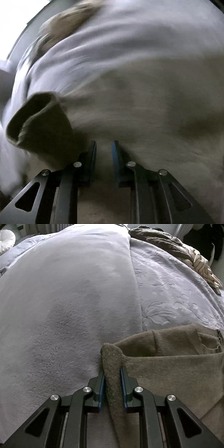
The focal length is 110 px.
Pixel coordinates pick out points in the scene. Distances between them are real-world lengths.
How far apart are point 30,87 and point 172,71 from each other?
559 millimetres

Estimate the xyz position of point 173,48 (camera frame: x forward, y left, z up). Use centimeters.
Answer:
(11.2, -8.9, 9.0)

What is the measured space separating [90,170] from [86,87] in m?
0.124

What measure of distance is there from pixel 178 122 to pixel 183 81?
0.046 m

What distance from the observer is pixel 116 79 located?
0.136 m

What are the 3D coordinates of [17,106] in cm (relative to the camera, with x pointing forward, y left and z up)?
(37.3, 47.3, 3.5)

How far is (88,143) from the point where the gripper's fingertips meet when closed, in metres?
0.022

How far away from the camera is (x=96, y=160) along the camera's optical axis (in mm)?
122

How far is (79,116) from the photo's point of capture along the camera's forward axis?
0.502 ft

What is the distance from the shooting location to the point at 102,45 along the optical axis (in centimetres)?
16.4

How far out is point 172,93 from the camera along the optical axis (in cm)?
9.7

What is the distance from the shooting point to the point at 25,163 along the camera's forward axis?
8.99 inches

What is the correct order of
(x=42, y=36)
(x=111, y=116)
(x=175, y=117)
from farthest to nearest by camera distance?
(x=42, y=36), (x=111, y=116), (x=175, y=117)

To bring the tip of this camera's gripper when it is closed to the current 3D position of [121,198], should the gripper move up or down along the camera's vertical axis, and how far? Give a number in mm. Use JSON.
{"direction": "down", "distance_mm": 57}

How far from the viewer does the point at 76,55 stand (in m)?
0.194

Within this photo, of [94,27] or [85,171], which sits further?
[94,27]

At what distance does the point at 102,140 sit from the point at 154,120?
0.217ft

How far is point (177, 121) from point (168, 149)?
0.029 m

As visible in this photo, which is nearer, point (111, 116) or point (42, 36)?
point (111, 116)

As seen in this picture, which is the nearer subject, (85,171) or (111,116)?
(85,171)

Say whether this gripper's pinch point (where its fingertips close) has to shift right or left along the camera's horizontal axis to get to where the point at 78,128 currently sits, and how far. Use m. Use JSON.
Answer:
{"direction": "left", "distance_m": 0.040}

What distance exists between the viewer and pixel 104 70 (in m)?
0.154

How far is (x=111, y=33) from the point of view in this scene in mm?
159

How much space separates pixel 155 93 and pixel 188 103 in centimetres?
3.8

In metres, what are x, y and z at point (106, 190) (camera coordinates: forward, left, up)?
(0.103, 0.005, -0.096)

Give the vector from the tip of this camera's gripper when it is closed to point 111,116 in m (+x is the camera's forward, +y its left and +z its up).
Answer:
(0.003, -0.008, 0.037)

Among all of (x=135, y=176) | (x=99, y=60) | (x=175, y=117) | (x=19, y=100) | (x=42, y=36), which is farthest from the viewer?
(x=19, y=100)
